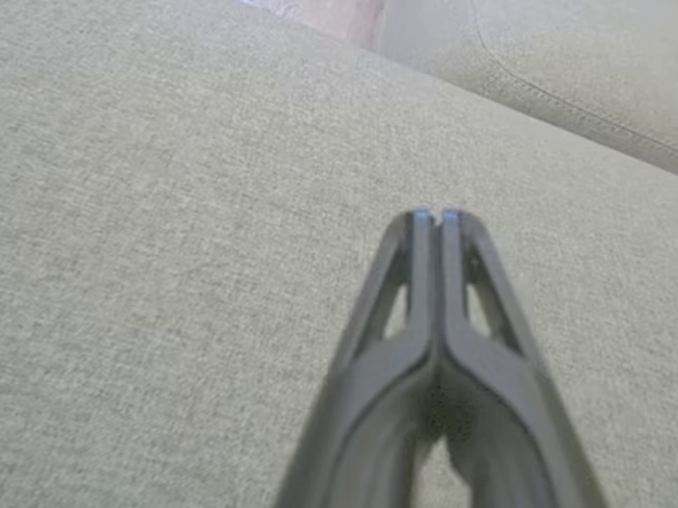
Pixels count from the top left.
<question>Is the point at (8, 223) further back in the scene than the point at (60, 116)?
A: No
B: Yes</question>
<answer>A</answer>
<question>Of the point at (199, 489) and the point at (631, 410), which has the smaller depth?
A: the point at (199, 489)
B: the point at (631, 410)</question>
<answer>A</answer>
<question>Which is closest to the camera between the point at (236, 265) and the point at (609, 74)?
A: the point at (609, 74)
B: the point at (236, 265)</question>
<answer>B</answer>
<question>What is the direct line distance between the point at (199, 489) and the point at (631, 410)?
A: 141 millimeters
B: 17 millimeters
C: 35 millimeters
D: 70 millimeters</question>
<answer>A</answer>
